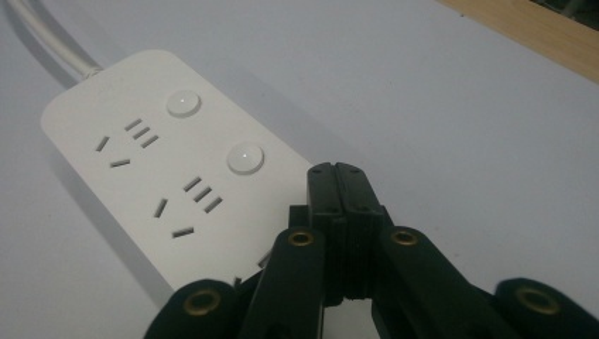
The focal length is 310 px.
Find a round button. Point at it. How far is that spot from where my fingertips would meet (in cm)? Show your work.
Where the fingertips would meet: pixel (323, 193), depth ≈ 11.2 cm
Round button: pixel (246, 154), depth ≈ 12.1 cm
Forward = object depth - fingertip depth = 12.1 - 11.2 = 0.9 cm
Right of the fingertips ≈ -2.9 cm
Down from the fingertips ≈ -1.4 cm
Straight-line distance = √(forward² + right² + down²) = √(0.9² + (-2.9)² + (-1.4)²) = 3.3 cm
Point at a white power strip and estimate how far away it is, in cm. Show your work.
Pixel: (194, 177)
Edges: (115, 218), (243, 112)
Size in the image = √((243 - 115)² + (218 - 112)²) = 166 px
Actual size ≈ 6.4 cm
Depth = focal length · actual size / size in the image = 310 · 6.4 / 166 = 12.0 cm
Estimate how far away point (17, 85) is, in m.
0.182
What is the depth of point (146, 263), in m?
0.132
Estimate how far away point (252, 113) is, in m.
0.175
